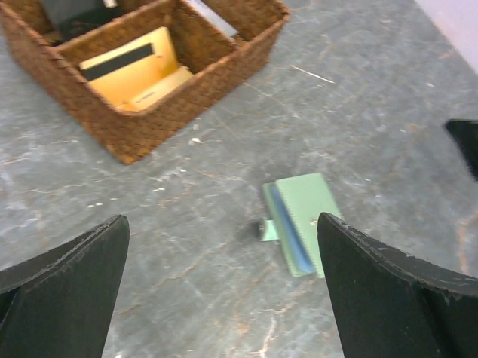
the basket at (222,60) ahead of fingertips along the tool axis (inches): 8.5
